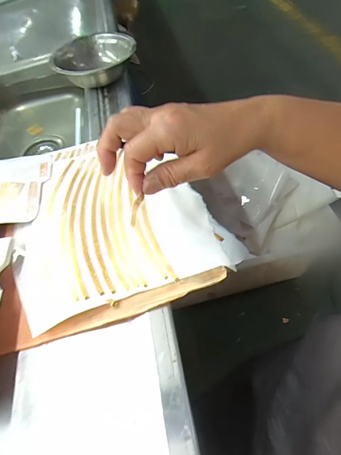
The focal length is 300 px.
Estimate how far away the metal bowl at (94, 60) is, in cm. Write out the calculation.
Opposite edges: (51, 62), (136, 48)
Real size ≈ 17.7 cm
Apparent size = sqrt((136 - 51)^2 + (62 - 48)^2) = 86 px
Distance from the camera = focal length * real size / apparent size = 300 * 17.7 / 86 = 61.7 cm
